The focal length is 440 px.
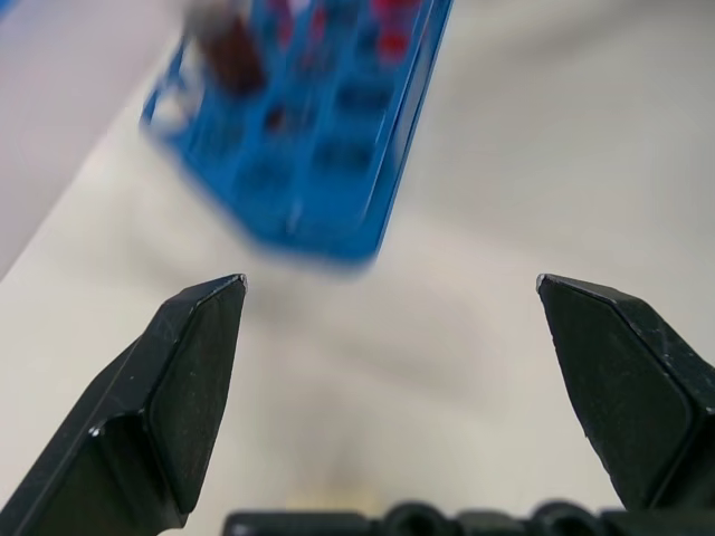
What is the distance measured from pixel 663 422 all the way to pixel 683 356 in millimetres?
10

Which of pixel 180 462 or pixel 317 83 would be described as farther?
pixel 317 83

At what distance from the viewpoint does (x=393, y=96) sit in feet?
0.650

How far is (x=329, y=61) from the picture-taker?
0.213 metres

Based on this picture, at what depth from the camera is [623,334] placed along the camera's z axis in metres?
0.073

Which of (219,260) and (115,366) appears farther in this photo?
(219,260)

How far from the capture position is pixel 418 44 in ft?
0.678

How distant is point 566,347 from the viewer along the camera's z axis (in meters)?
0.092

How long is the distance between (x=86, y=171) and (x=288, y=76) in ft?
0.476

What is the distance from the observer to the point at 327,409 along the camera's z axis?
0.185 m

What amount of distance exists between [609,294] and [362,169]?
125mm

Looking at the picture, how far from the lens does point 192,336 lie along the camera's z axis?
0.072 metres

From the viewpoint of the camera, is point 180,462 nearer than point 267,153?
Yes

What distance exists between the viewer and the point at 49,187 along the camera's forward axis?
0.267m

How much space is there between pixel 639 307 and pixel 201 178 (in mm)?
185

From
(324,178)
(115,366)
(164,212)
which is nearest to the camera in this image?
(115,366)

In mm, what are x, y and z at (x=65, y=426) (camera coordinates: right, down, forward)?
(-39, 21, 58)

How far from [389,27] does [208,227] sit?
0.137 m

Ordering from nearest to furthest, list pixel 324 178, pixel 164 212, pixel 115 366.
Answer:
pixel 115 366 < pixel 324 178 < pixel 164 212

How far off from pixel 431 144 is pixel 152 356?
0.639 feet

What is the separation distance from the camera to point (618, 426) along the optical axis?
0.074 metres

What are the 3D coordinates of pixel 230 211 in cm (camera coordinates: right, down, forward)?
(-5.9, -2.7, 20.6)

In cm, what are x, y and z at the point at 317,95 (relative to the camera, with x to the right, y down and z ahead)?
(-1.8, -8.2, 20.8)
